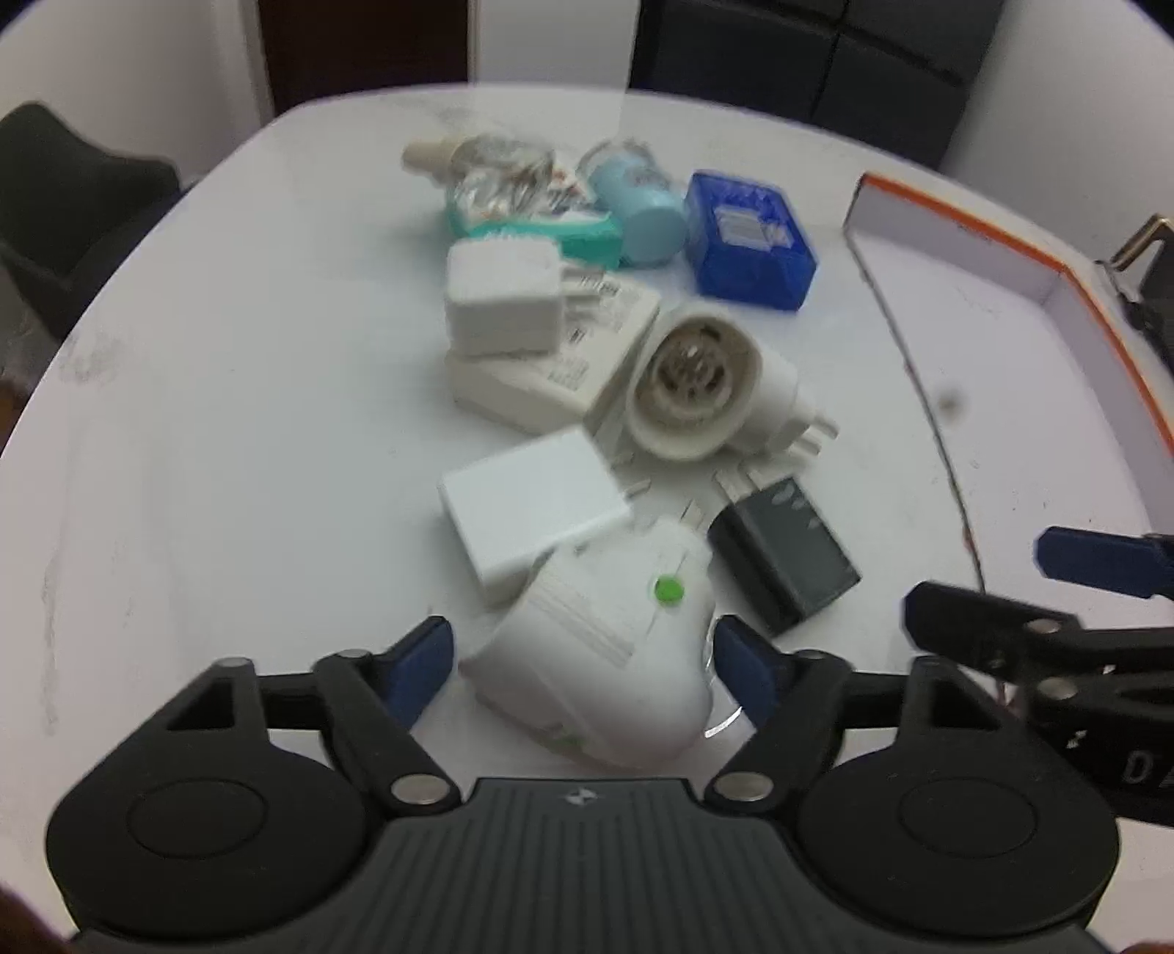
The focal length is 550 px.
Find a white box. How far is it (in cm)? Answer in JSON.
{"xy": [532, 392], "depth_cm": 18.6}
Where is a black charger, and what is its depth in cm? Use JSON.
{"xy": [776, 544], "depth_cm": 16.8}
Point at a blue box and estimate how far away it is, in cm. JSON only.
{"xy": [748, 249], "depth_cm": 23.8}
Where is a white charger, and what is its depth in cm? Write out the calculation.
Pixel: (532, 498)
Endpoints: (463, 543), (613, 477)
Size in the image = √((613 − 463)² + (543 − 477)²) = 164 px
True size ≈ 5.0 cm
Distance = focal length × true size ÷ size in the image = 550 × 5.0 ÷ 164 = 16.8 cm
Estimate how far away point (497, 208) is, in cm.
22.6
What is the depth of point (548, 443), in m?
0.174
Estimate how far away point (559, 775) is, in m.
0.146
